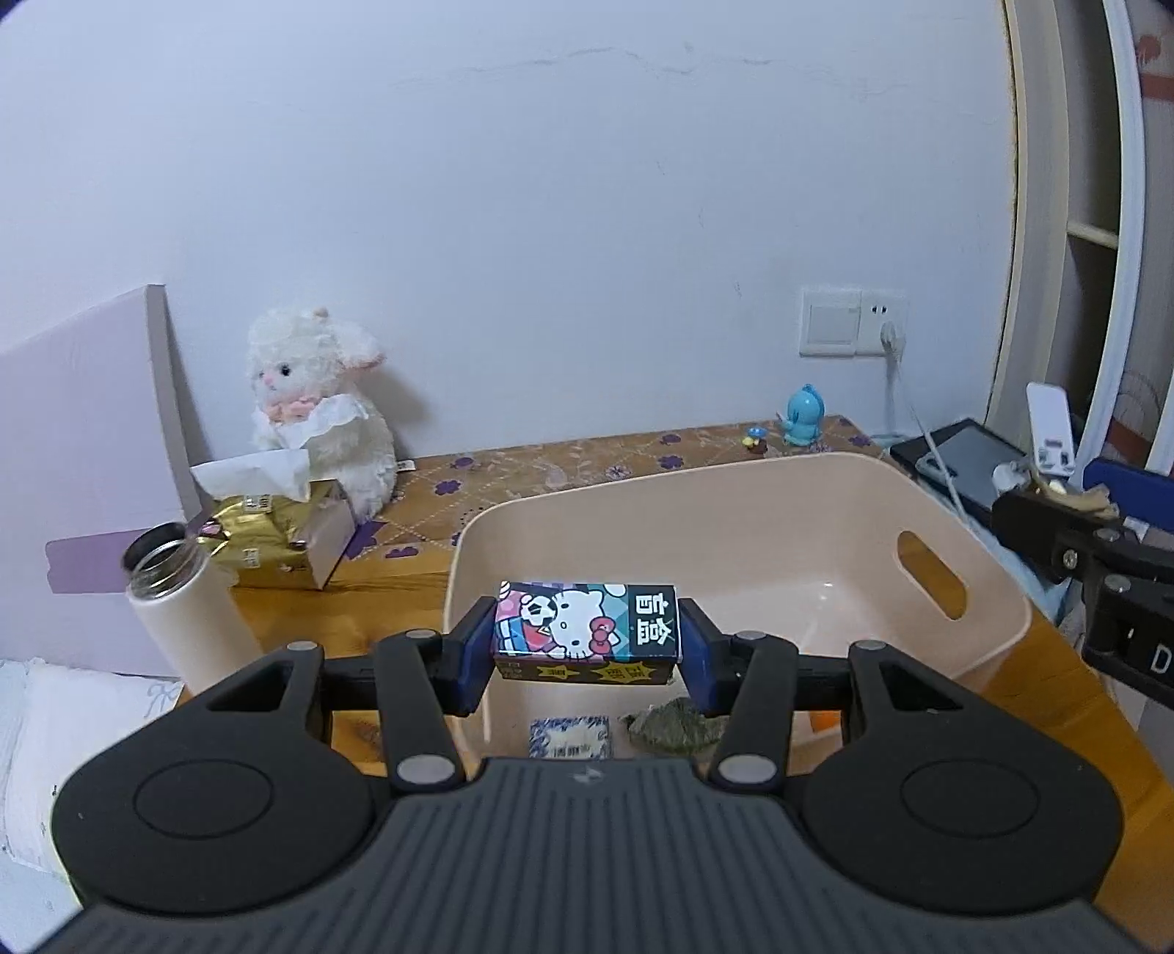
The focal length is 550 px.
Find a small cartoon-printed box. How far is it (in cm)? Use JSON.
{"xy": [552, 630], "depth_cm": 13.3}
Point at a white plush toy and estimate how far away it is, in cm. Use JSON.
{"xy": [307, 359], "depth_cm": 48.2}
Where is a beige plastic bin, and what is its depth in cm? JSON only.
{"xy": [789, 544], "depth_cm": 39.7}
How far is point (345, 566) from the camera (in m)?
0.48
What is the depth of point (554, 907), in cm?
3.9
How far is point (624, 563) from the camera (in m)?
0.38
